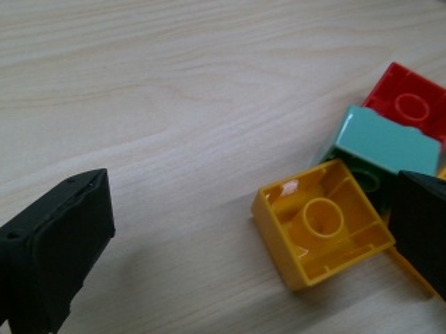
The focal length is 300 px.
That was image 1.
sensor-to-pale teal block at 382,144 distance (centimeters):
9.6
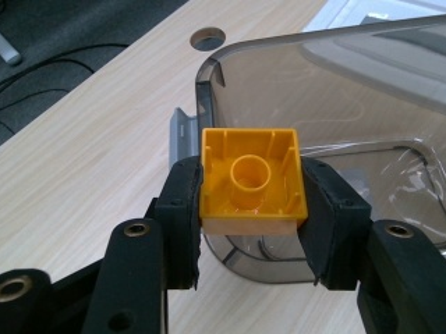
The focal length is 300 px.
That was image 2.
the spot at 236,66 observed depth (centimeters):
22.1
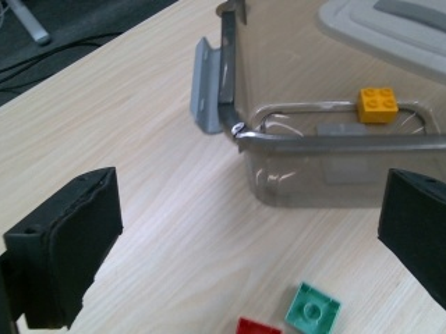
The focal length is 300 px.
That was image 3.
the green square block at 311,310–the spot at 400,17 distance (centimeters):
38.6
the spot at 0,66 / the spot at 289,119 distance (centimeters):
159.0
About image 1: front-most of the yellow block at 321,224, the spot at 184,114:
yellow block at 321,224
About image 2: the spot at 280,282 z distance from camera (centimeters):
14.0
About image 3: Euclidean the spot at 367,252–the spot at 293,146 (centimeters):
15.2
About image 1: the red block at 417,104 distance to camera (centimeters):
11.8
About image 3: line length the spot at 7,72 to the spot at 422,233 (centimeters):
171.3
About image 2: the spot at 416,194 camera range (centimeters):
28.1
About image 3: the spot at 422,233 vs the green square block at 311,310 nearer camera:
spot at 422,233
